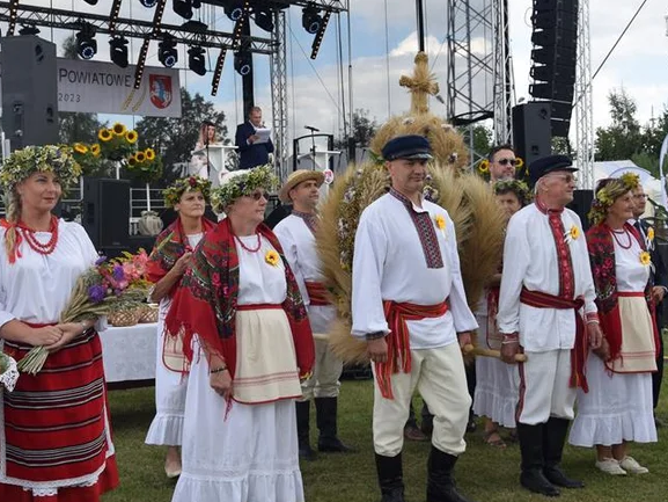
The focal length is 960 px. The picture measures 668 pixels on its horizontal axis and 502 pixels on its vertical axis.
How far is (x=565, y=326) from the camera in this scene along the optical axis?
18.5 feet

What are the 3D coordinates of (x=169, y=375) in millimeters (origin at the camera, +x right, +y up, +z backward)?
(-1040, -784, -6029)

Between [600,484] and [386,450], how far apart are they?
146 cm

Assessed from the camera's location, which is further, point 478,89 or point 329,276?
point 478,89

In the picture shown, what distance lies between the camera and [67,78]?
724 inches

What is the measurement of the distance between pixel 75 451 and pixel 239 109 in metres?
17.5

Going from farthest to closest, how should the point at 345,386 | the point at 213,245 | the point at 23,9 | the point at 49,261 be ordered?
the point at 23,9 > the point at 345,386 > the point at 213,245 > the point at 49,261

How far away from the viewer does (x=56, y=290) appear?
12.8 ft

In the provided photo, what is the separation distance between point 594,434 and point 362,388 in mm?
3487

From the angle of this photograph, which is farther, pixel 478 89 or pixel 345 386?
pixel 478 89

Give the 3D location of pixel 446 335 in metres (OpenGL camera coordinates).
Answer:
(0.59, -0.45, -5.11)

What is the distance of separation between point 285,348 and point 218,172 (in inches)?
226

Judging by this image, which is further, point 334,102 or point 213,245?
point 334,102

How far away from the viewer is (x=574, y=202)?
8.53 metres

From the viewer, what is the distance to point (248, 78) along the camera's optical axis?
2033 cm

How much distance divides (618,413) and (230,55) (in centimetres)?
1605

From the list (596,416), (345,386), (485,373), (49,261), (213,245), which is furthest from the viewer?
(345,386)

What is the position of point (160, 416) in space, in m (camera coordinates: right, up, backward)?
(-1.09, -1.04, -5.98)

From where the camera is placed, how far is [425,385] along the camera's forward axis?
5.15 m

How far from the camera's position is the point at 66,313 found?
12.8ft

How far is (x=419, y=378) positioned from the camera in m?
5.18

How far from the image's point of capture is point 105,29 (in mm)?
18640

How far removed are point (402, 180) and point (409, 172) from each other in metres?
0.06
